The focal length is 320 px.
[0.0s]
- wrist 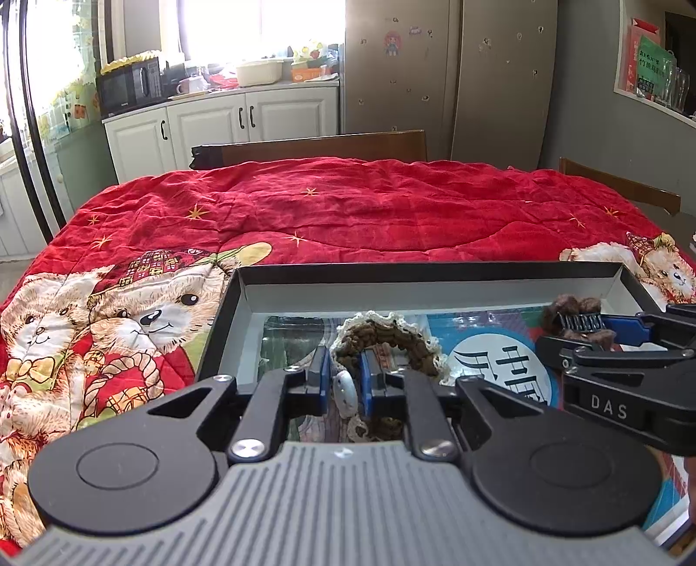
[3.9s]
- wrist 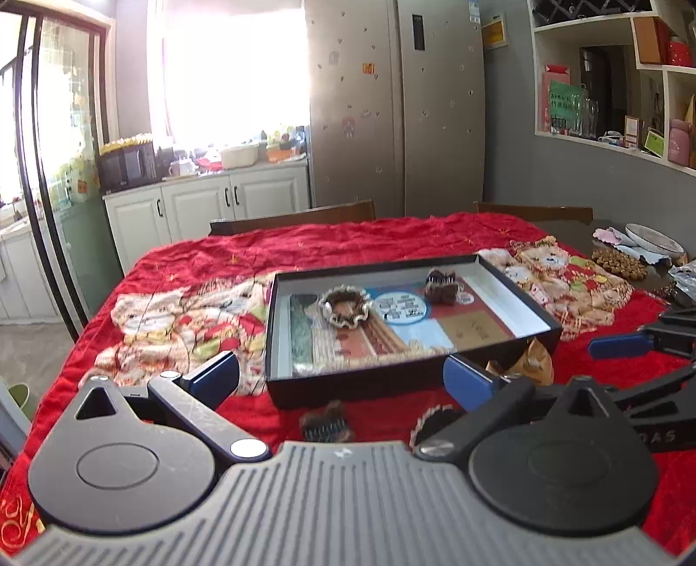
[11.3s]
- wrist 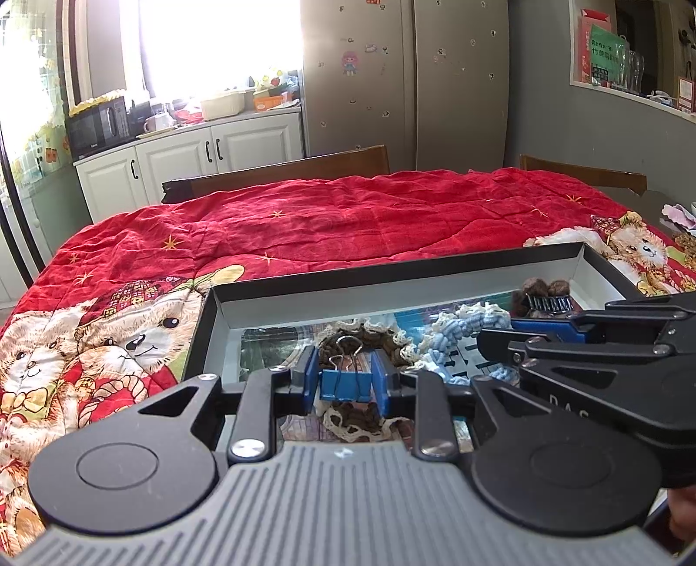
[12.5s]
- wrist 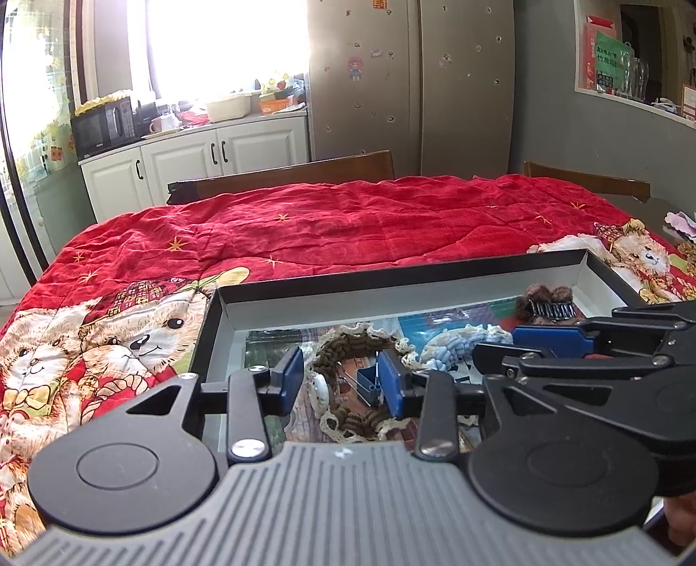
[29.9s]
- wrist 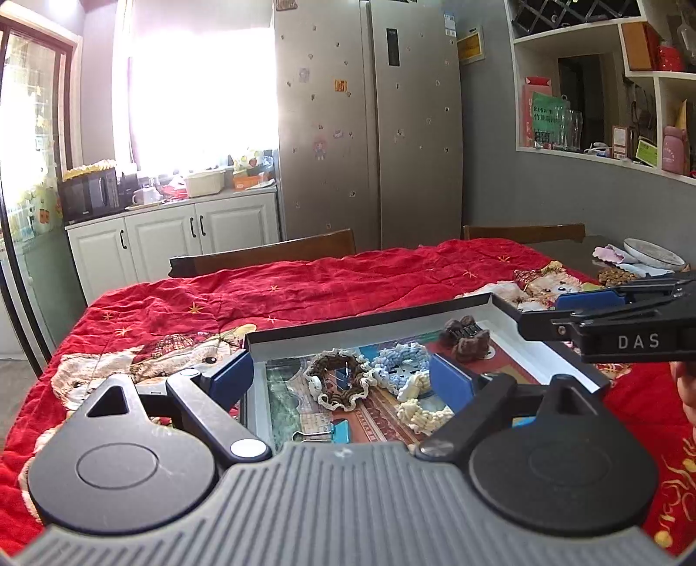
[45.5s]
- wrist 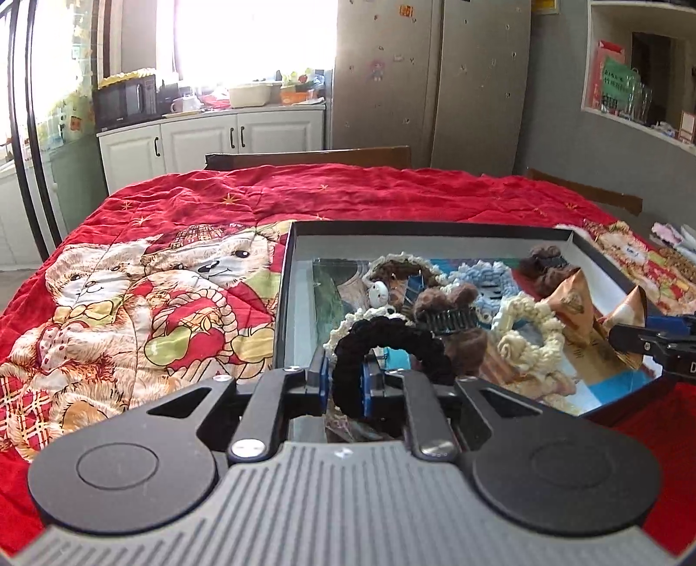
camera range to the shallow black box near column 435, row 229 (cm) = 29
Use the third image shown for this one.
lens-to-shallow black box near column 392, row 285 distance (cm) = 23
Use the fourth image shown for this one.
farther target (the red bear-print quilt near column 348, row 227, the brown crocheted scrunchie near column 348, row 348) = red bear-print quilt
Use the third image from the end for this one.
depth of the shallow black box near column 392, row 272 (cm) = 23
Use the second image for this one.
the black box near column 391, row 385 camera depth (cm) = 29
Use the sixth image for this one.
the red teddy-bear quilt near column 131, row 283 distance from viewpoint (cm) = 26
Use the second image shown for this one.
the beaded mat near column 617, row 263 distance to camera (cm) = 53
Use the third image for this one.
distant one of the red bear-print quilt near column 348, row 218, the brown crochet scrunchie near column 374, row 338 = red bear-print quilt
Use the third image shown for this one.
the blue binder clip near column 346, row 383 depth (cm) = 12
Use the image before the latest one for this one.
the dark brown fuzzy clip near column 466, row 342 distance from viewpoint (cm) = 31
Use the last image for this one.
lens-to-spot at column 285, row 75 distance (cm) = 161
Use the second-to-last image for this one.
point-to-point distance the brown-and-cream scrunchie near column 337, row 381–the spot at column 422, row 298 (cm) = 24
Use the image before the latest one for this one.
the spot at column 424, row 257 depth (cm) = 64
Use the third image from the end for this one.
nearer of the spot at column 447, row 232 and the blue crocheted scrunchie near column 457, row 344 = blue crocheted scrunchie near column 457, row 344
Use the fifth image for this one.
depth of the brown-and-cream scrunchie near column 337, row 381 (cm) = 29
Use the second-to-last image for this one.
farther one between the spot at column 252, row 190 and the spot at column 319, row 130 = spot at column 252, row 190
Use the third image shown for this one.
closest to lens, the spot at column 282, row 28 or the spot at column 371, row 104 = spot at column 371, row 104
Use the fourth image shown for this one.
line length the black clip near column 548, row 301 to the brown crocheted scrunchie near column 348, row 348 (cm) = 14
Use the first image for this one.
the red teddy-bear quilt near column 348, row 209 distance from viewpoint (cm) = 34
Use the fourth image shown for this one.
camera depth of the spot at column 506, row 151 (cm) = 130
